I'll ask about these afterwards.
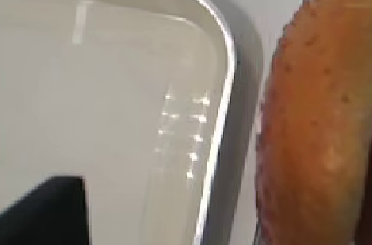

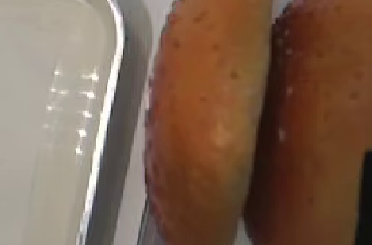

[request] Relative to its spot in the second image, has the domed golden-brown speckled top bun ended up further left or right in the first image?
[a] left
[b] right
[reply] [b] right
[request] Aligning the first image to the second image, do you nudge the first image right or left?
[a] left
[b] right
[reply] [a] left
